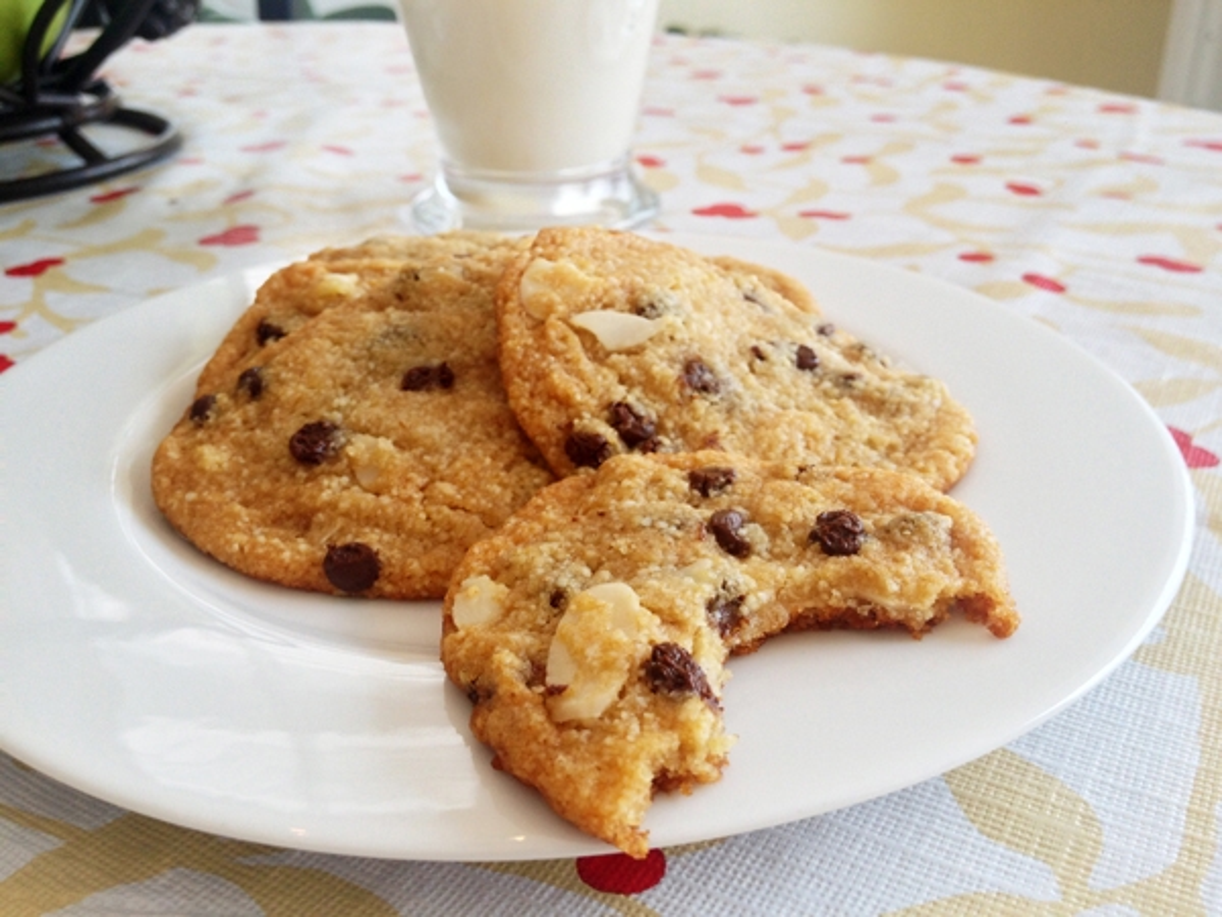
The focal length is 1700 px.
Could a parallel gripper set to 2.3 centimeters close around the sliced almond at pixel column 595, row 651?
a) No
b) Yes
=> b
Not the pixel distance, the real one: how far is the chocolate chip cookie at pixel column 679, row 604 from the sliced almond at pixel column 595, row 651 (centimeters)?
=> 1.6 centimeters
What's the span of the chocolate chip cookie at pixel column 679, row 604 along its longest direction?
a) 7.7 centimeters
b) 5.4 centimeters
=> a
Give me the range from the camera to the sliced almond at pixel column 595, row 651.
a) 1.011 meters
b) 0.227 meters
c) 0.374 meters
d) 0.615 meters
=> b
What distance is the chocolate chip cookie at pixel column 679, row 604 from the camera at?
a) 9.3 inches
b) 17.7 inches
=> a
